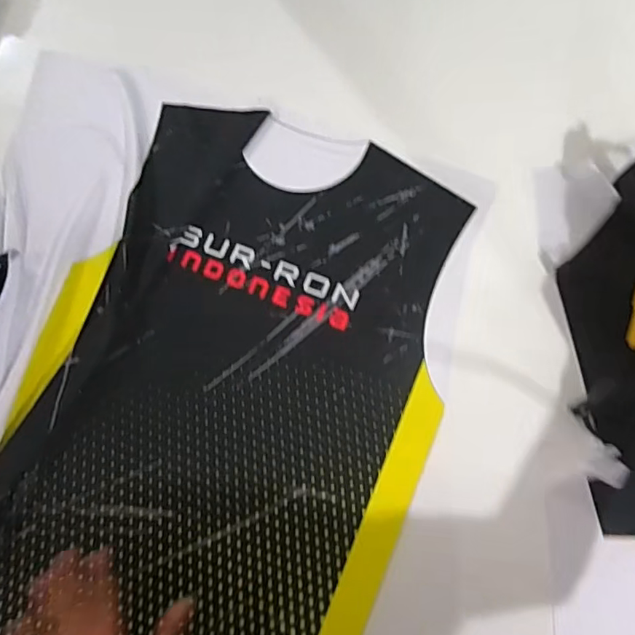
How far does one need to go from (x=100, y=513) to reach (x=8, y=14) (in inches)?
26.95

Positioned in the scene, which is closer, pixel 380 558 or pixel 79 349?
pixel 380 558

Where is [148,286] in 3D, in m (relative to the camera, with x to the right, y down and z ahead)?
(-0.195, -0.033, 0.635)

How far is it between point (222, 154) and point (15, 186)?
0.851ft

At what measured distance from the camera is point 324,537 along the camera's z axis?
56.2 cm

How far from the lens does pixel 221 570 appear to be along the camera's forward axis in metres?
0.557

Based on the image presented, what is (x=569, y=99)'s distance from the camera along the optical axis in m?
0.703

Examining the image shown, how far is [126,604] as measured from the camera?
55.0 cm

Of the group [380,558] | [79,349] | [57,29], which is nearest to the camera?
[380,558]

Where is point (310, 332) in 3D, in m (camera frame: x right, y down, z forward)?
(-0.006, 0.019, 0.621)

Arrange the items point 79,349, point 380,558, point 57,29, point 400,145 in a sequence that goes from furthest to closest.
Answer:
point 57,29 → point 400,145 → point 79,349 → point 380,558

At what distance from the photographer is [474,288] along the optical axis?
2.062 feet

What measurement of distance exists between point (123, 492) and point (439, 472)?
0.345 meters

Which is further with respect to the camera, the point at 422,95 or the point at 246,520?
the point at 422,95

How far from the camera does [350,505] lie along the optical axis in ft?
1.864

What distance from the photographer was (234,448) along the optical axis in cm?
59.0

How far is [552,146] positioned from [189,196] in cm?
45.9

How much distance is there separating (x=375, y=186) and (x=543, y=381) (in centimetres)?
30.6

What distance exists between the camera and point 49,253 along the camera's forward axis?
65.7cm

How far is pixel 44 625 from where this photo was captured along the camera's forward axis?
1.795 feet

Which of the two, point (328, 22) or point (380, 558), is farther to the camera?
point (328, 22)

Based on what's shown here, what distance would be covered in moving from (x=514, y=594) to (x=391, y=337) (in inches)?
11.98

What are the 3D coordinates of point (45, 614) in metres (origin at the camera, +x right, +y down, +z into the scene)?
(-0.279, 0.308, 0.549)
